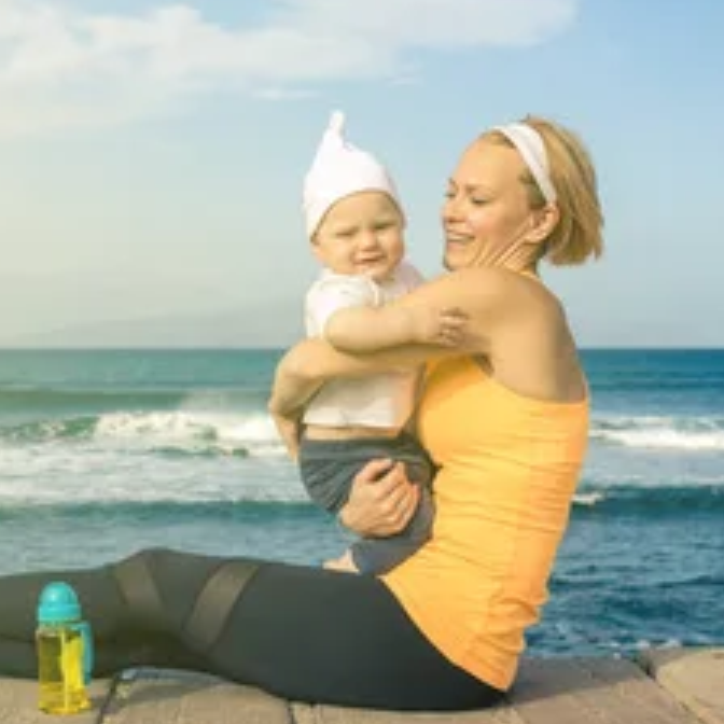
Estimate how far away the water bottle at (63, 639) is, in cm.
337.1
